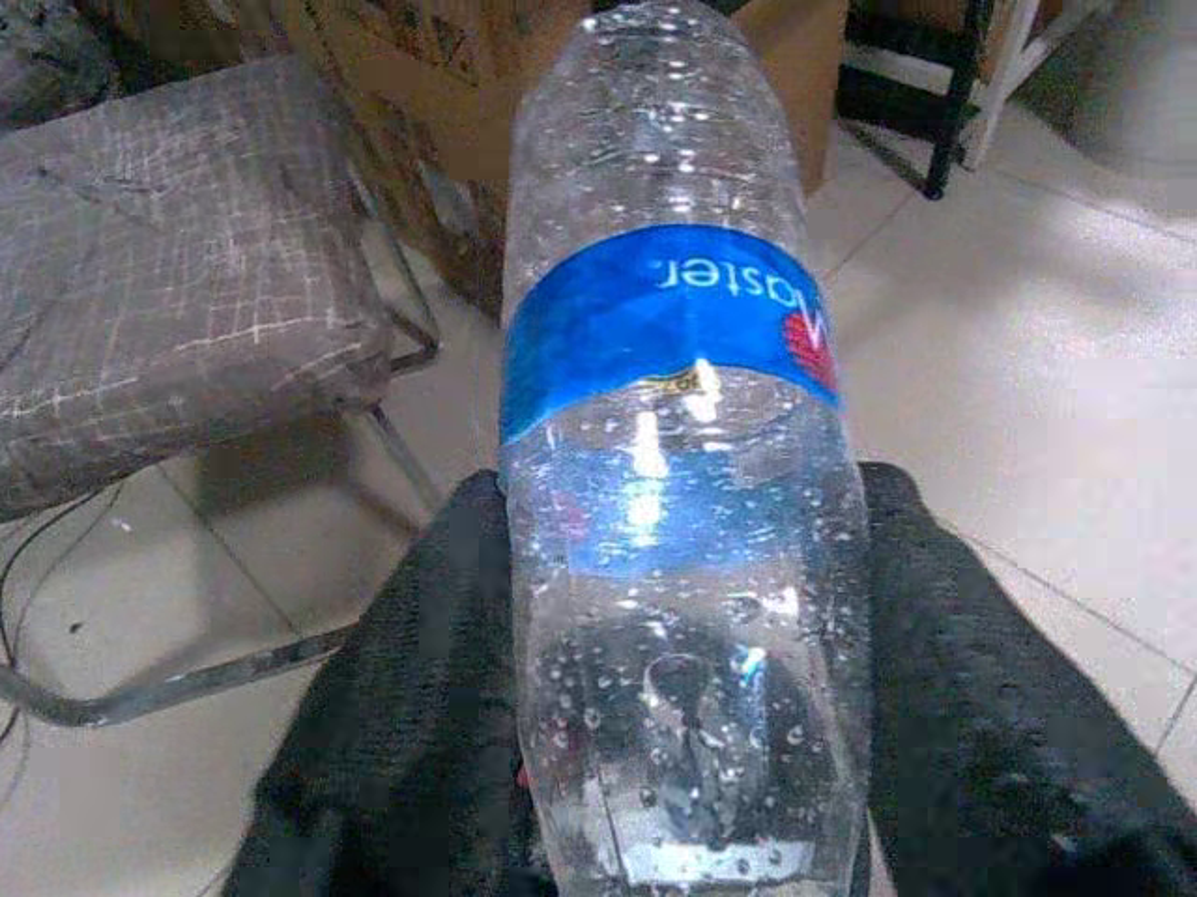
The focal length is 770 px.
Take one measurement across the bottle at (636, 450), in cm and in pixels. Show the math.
True size ≈ 3.8 cm
Edge pixels: (499, 452), (847, 447)
Size in the image = √((847 - 499)² + (452 - 447)²) = 348 px
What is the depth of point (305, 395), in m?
0.45
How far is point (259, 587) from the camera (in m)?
0.79
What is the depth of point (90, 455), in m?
0.45
